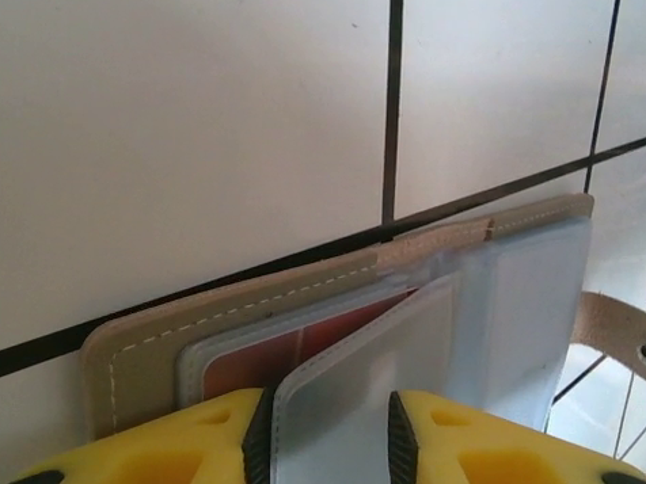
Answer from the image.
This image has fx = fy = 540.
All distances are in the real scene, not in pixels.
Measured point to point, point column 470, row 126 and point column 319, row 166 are 5 cm apart.
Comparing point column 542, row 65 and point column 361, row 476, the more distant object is point column 542, row 65.
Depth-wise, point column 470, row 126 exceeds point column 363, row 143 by 2 cm.
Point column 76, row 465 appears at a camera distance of 7 cm.
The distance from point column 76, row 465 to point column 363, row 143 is 7 cm.
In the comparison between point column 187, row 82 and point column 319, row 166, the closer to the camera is point column 187, row 82.
